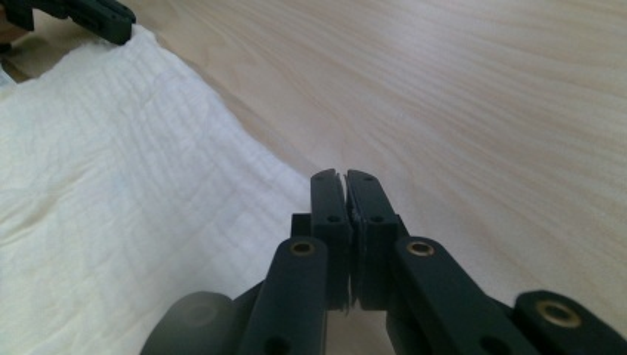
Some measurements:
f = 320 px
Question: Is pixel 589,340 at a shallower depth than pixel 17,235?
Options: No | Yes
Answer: Yes

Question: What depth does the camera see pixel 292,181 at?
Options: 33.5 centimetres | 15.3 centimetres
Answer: 15.3 centimetres

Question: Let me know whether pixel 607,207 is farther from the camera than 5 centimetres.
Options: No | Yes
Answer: Yes

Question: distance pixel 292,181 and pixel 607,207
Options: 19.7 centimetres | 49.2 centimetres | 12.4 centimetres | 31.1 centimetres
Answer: 12.4 centimetres

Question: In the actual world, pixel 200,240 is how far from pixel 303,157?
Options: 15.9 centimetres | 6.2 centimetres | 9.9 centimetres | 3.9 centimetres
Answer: 6.2 centimetres

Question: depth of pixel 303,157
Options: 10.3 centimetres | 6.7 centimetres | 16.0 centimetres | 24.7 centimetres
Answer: 16.0 centimetres

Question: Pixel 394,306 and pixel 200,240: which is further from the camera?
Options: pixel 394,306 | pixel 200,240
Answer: pixel 200,240

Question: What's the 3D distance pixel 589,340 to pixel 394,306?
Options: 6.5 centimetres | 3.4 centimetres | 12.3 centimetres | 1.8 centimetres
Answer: 3.4 centimetres

